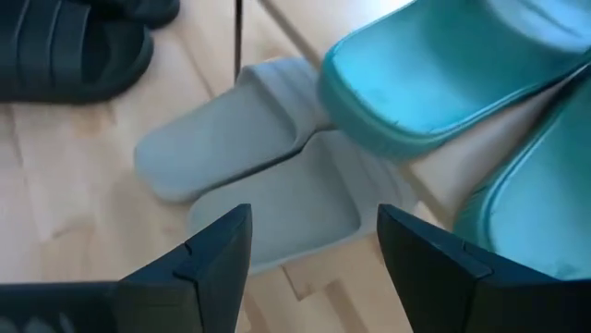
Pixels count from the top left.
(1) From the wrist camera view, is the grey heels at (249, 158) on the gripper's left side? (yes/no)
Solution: yes
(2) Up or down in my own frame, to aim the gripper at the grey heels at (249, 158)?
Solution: down
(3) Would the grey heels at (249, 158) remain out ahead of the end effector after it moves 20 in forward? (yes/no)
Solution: no
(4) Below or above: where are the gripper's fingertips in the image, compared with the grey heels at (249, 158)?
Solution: below
